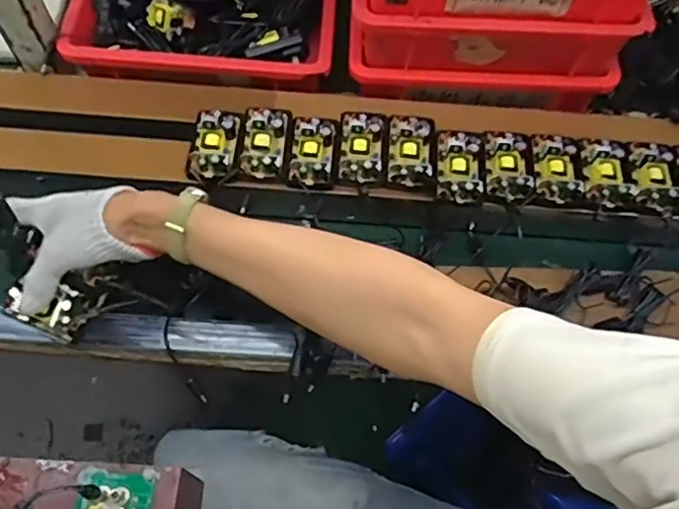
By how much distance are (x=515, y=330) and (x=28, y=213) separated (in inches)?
16.11

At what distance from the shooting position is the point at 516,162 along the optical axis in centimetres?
59.5

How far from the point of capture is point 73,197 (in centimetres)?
52.3

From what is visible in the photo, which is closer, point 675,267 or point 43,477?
point 43,477

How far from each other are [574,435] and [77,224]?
411 mm

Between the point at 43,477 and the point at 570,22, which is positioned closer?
the point at 43,477

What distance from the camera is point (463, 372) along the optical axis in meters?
0.404

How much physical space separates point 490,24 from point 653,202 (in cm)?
23.1

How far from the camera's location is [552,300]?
0.591m

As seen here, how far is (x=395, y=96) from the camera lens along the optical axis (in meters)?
0.666

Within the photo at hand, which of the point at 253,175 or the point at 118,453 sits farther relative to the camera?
the point at 118,453

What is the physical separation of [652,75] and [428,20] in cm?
30.4

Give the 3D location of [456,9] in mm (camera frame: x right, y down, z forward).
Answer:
(111, -233, 582)

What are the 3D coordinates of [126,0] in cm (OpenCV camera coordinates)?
(-24.7, -29.5, 71.2)

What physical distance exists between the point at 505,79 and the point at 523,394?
0.394 m

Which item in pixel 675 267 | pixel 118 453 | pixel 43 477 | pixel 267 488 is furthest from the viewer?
pixel 118 453

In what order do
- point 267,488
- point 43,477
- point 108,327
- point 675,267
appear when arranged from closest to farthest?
1. point 43,477
2. point 108,327
3. point 675,267
4. point 267,488

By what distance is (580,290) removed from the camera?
589 mm

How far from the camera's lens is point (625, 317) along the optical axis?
594mm

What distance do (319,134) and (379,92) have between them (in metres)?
0.106

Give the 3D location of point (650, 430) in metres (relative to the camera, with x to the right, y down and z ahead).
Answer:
(0.150, 0.085, 0.295)

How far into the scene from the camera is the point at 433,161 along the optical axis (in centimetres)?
59.8

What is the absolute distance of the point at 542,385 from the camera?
1.125 ft
